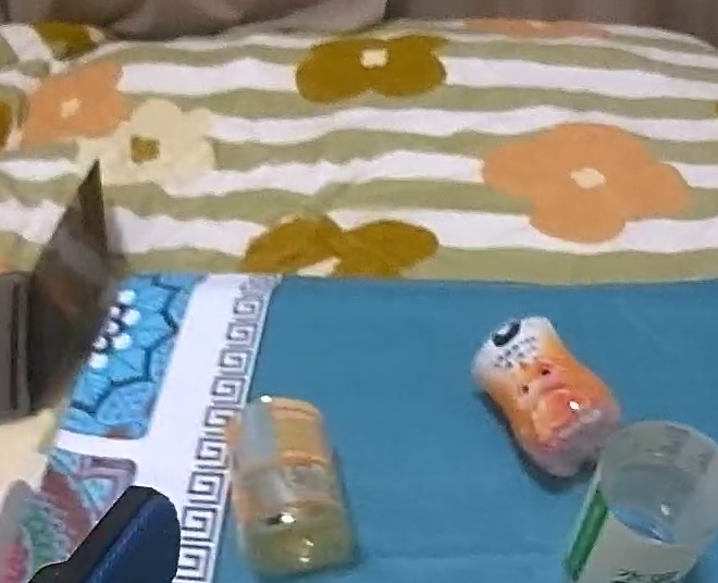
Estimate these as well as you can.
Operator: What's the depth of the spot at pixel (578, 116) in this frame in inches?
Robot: About 39.5 inches
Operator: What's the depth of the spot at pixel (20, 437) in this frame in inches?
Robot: About 26.1 inches
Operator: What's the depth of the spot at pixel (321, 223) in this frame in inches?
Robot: About 34.2 inches
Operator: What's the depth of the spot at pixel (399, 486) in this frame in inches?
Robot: About 14.9 inches
